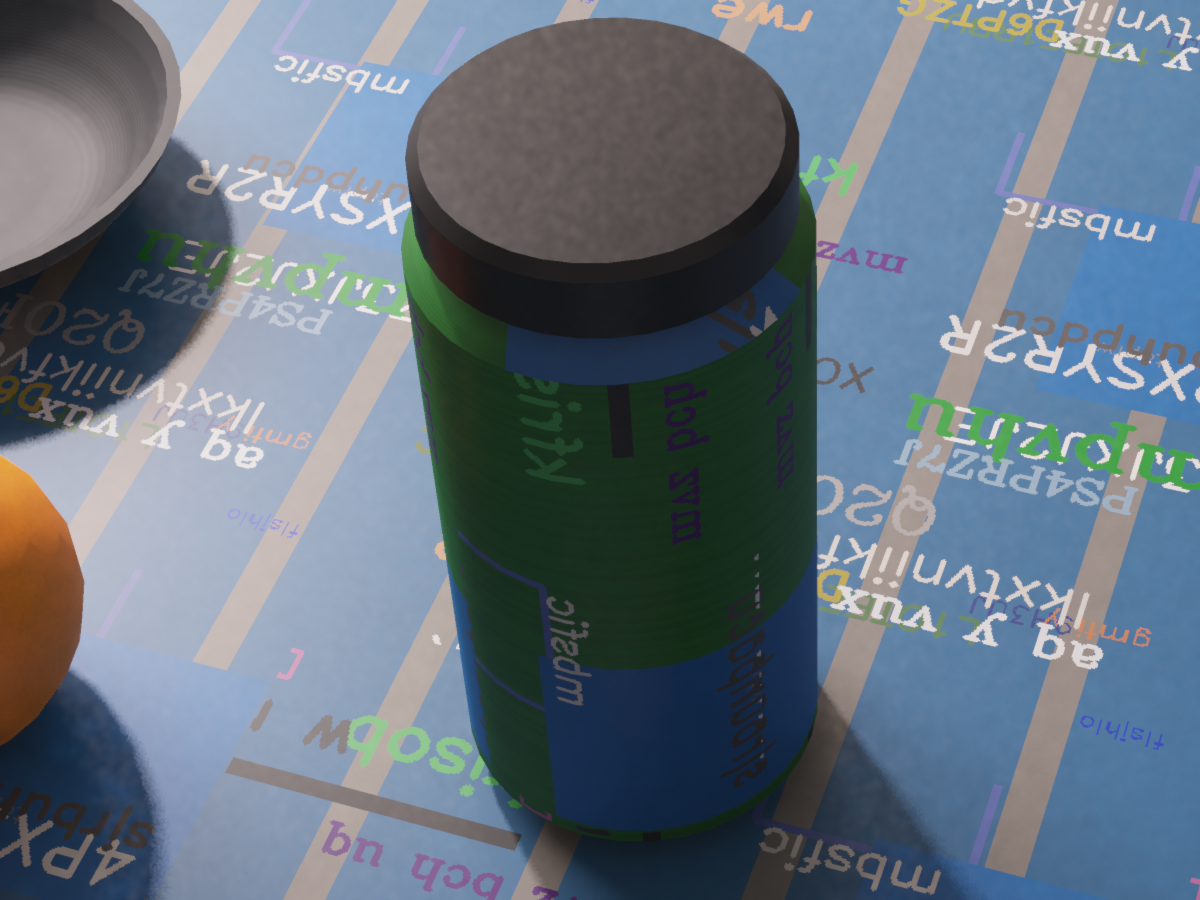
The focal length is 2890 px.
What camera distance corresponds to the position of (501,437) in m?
0.432

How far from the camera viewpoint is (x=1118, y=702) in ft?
1.714

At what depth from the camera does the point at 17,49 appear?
2.136 feet

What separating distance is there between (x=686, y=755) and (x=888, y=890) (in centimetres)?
4.5

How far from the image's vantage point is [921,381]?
579mm

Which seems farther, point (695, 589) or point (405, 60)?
point (405, 60)

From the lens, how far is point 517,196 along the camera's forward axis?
415mm

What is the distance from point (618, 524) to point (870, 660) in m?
0.108

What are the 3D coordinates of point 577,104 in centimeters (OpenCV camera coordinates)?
(-0.3, -5.1, 42.8)

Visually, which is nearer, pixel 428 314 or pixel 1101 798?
pixel 428 314

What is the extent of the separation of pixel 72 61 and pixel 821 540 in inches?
8.39

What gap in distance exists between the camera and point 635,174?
0.416m

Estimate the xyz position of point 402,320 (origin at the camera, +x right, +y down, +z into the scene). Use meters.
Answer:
(-0.041, -0.027, 0.599)

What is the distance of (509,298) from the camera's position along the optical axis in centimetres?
41.1

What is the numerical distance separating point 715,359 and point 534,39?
5.9cm

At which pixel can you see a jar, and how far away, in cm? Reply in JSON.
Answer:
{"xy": [622, 418], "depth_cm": 42.1}

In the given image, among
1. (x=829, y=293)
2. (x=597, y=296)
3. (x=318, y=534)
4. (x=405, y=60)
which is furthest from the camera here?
(x=405, y=60)

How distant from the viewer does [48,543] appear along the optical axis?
508mm
